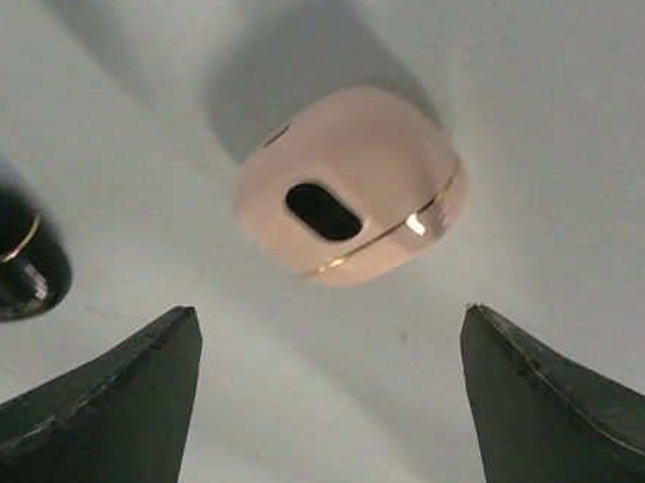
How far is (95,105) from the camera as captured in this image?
0.158 meters

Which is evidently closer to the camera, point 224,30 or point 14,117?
point 224,30

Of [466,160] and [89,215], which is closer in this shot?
[466,160]

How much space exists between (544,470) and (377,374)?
0.143 meters

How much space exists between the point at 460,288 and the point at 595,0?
9.3 centimetres

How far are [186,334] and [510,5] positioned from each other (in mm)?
95

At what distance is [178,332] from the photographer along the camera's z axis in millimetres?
127

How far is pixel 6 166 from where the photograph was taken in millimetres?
177

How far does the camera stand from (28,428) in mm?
77

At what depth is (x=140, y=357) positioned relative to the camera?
4.17 inches

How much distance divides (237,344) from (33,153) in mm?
95

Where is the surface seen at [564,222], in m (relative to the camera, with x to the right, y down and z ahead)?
(0.065, -0.005, 0.170)

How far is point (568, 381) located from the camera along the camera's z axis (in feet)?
0.314

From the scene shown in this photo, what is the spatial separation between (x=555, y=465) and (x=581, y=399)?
0.010m

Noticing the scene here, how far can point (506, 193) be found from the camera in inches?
6.49

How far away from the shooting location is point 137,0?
0.450 ft

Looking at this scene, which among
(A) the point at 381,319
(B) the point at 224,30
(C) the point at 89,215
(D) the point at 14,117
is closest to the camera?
(B) the point at 224,30

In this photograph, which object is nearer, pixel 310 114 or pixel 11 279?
pixel 310 114

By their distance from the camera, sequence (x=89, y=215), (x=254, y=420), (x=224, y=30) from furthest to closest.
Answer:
(x=254, y=420), (x=89, y=215), (x=224, y=30)

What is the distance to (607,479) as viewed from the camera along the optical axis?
71mm

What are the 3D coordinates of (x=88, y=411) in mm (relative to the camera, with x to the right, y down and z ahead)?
(-31, 23, 85)

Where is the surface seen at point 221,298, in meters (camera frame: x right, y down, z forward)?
(-0.033, 0.019, 0.210)

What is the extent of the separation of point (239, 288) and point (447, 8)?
11.0cm
